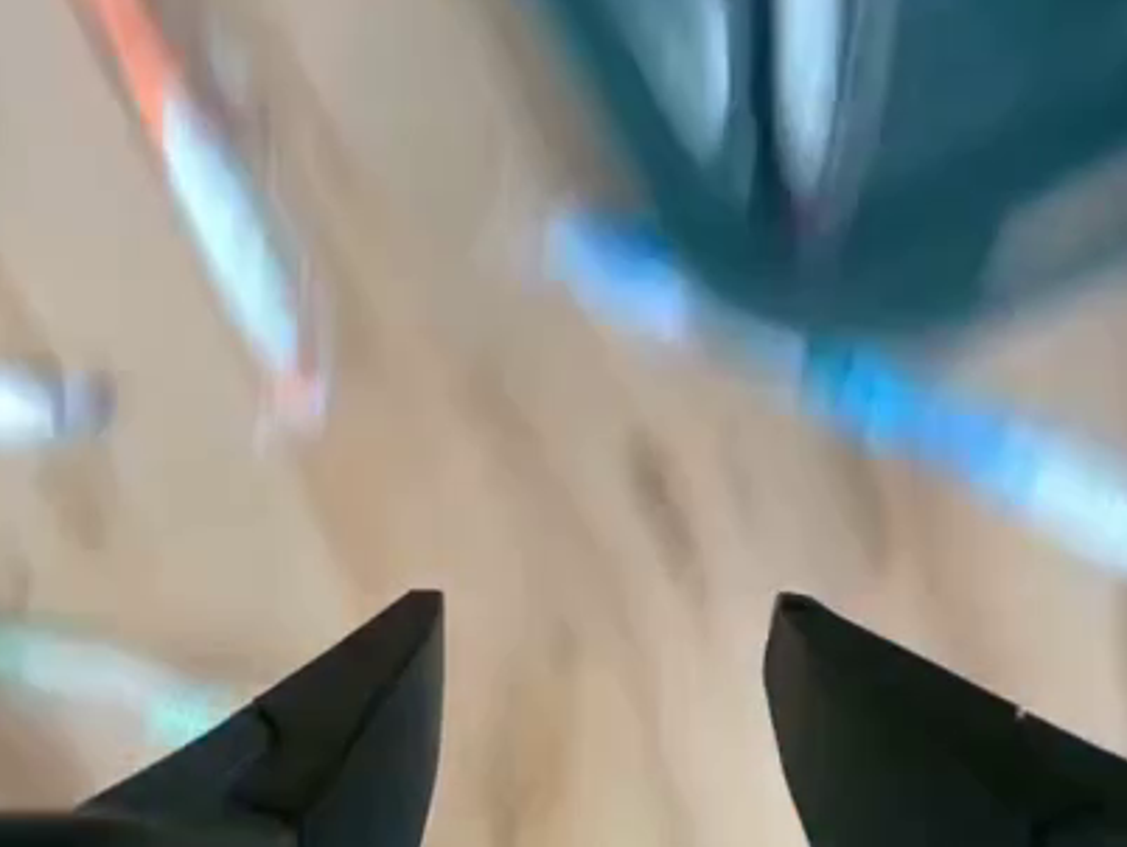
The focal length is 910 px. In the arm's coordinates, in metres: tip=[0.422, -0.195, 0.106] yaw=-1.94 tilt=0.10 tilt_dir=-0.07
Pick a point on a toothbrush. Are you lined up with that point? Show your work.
Toothbrush: pixel (220, 200)
Where the gripper would land: (581, 434)
Offset right in the picture ≈ -0.083 m
Offset up in the picture ≈ 0.053 m
Picture right, in the arm's axes = (cos(yaw), sin(yaw)) = (cos(-1.94), sin(-1.94)) = (-0.361, -0.933)
Picture up, in the arm's axes = (-sin(yaw), cos(yaw)) = (0.933, -0.361)
Move = offset right × picture right + offset up × picture up = -0.083 × (-0.361, -0.933) + 0.053 × (0.933, -0.361) = (0.079, 0.058) m
Target = tip + move = (0.422, -0.195) + (0.079, 0.058) = (0.501, -0.137) m
Distance to move = √(0.079² + 0.058²) = 0.098 m
Lined up (within 0.02 m)? 0.098 ≥ 0.02, so no
